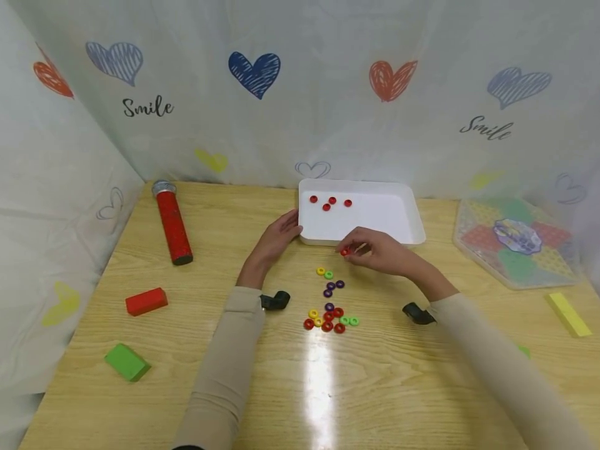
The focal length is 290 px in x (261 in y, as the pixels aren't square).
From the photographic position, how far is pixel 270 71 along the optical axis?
433mm

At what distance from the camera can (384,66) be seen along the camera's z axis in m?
0.438

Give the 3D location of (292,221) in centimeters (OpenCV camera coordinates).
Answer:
(-1.7, -0.7, 61.8)

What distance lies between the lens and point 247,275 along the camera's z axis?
19.71 inches

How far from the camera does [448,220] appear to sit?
716 millimetres

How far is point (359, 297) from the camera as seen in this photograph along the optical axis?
56.8cm

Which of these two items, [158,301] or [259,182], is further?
[259,182]

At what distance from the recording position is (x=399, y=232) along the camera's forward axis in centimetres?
68.8

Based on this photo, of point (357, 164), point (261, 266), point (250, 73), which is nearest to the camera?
point (250, 73)

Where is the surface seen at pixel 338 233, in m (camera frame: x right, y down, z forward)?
(0.093, 0.022, 0.699)

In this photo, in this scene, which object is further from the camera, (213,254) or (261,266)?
(213,254)

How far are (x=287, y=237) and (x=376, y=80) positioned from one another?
0.329 metres

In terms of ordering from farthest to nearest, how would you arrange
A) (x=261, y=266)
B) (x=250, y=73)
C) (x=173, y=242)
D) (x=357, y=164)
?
(x=357, y=164), (x=173, y=242), (x=261, y=266), (x=250, y=73)

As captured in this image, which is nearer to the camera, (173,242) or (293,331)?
(293,331)

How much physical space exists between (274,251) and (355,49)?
0.369m

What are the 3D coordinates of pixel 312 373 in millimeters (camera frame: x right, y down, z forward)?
(20, 274, 482)

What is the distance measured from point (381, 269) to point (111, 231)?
0.534m

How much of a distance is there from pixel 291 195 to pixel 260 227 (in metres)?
0.136

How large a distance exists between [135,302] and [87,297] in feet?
0.308

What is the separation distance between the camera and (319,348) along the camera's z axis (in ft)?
1.647

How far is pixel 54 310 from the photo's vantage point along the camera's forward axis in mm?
435

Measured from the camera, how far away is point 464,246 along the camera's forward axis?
2.145 ft

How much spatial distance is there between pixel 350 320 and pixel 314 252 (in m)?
0.164
